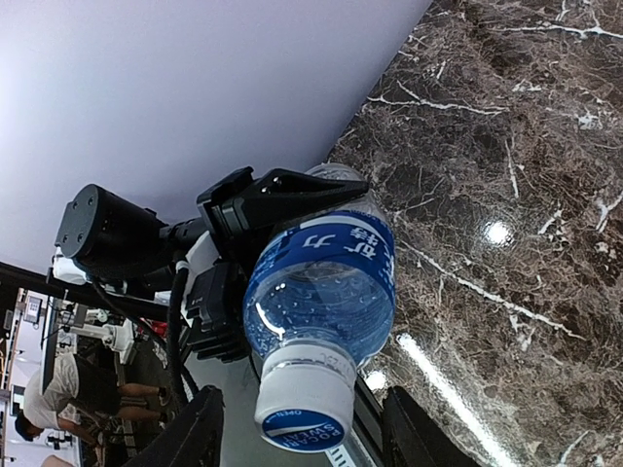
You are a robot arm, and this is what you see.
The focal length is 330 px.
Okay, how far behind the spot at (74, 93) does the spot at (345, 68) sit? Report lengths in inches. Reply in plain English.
Along the optical axis, the spot at (345, 68) is offset behind the spot at (74, 93) by 7 inches.
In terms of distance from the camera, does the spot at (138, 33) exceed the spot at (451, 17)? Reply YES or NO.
NO
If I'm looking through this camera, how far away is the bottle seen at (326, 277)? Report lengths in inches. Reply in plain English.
Measured from the camera, the bottle seen at (326, 277) is 5 inches away.
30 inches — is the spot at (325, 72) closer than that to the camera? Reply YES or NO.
YES
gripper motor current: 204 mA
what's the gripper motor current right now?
the gripper motor current is 204 mA.
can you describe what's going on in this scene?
a clear plastic bottle with a blue label and a white cap is next to a black robot gripper. there's a shiny brown marble surface with white veins on the right and a plain pale surface at the upper left. someone is partly visible in the background at the lower left.
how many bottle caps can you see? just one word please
one
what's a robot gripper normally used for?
it's used for grabbing and holding objects.
